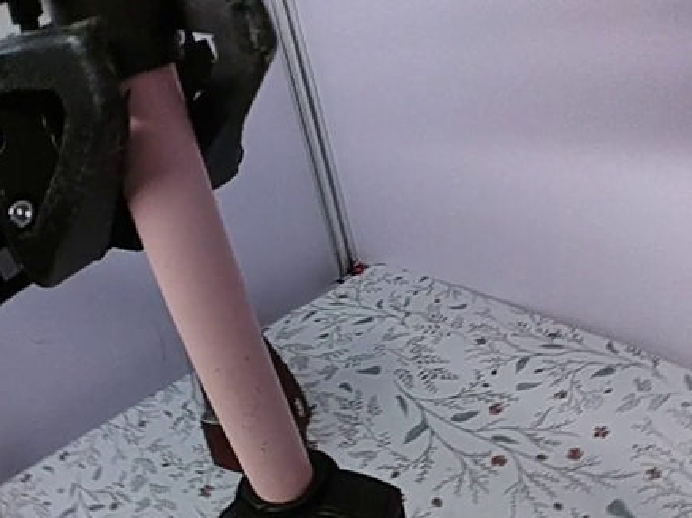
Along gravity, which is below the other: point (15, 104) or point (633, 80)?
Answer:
It's point (633, 80).
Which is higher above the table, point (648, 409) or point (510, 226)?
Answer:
It's point (510, 226).
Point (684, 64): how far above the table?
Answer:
Its height is 32.5 centimetres.
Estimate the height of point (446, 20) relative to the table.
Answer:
It's 37.9 centimetres up.
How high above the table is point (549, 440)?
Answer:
Its height is 0.0 centimetres.
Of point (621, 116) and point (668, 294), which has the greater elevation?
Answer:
Point (621, 116) is higher.
